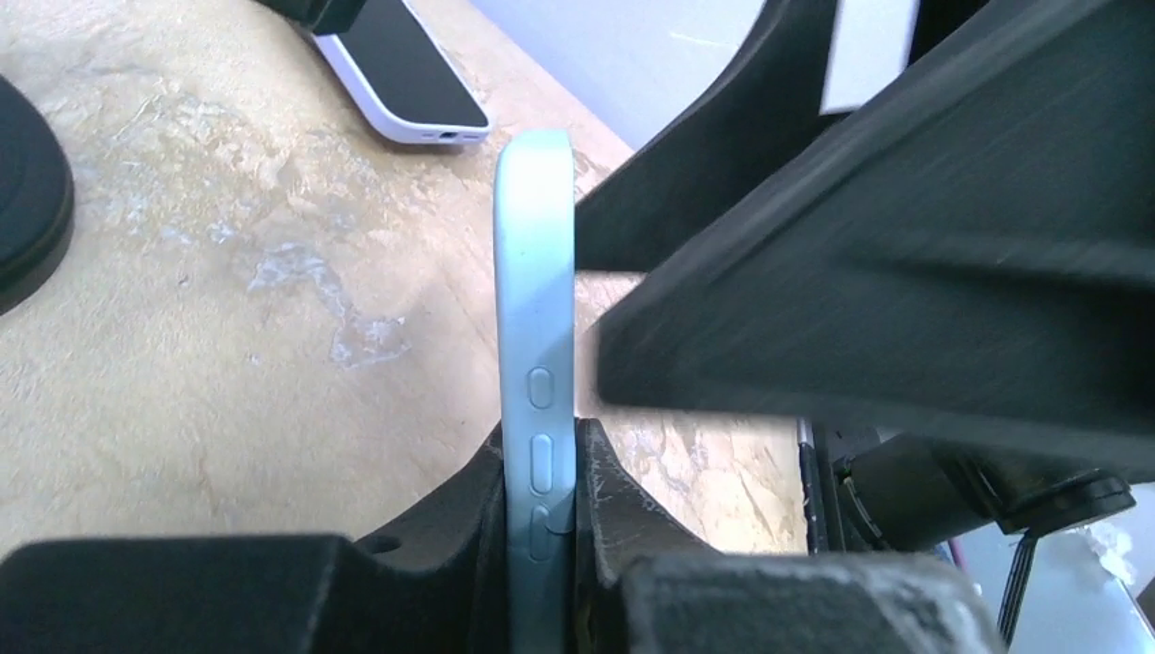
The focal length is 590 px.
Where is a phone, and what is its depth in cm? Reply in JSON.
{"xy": [535, 162], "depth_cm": 8.6}
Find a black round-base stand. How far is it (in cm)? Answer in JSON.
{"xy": [34, 164], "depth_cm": 15.5}
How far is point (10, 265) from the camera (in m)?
0.141
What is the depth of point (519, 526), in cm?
9.8
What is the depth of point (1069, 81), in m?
0.065
